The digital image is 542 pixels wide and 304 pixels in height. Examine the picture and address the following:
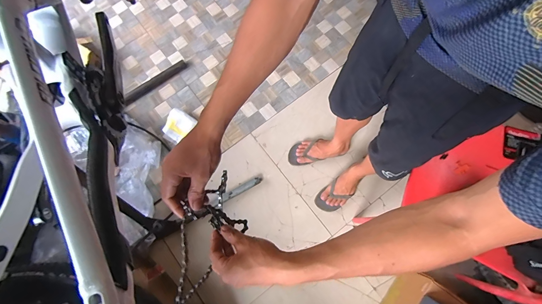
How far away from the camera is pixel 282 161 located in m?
1.269

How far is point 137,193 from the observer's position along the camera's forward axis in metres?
1.201

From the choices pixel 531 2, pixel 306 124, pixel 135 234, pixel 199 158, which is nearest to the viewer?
pixel 531 2

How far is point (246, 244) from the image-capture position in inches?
15.58

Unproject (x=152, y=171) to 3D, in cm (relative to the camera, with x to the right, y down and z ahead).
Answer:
(-55.2, 9.3, 126.8)

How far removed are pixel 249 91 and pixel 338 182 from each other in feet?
2.827

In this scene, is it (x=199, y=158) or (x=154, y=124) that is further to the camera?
(x=154, y=124)

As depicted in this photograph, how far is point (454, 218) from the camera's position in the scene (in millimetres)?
315

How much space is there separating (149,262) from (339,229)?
83.8 cm

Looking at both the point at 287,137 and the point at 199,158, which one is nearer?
the point at 199,158

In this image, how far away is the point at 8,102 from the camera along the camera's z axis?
4.420 feet

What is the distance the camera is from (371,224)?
0.367 m

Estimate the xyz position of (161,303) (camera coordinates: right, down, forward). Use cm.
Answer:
(-39.9, 55.4, 98.8)

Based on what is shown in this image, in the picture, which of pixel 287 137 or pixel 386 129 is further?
pixel 287 137

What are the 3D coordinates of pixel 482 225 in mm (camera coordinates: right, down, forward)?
(219, 76, 281)

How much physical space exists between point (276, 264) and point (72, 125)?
0.401m

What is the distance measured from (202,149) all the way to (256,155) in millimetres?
899

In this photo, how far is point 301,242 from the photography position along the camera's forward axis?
3.811 ft

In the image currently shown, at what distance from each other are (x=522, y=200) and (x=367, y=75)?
1.586 feet

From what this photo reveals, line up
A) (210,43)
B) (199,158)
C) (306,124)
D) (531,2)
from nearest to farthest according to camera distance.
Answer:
(531,2), (199,158), (306,124), (210,43)

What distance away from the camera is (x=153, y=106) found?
135.7cm

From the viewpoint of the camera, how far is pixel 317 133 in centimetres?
128.6

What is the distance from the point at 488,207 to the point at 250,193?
1.021 meters
